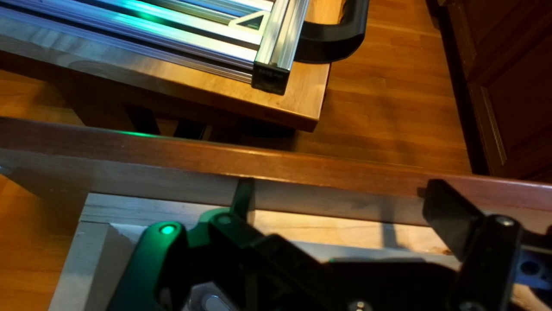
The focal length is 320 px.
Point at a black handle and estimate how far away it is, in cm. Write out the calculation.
Position in the image: (330, 42)
Edge pixels: (301, 31), (365, 31)
Apparent span = 365 - 301 = 64 px
Physical span: about 7.9 cm
Distance from the camera = focal length * physical span / apparent span = 320 * 7.9 / 64 = 39.5 cm
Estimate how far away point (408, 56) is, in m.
1.50
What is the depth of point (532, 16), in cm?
112.6
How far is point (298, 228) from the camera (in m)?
0.19
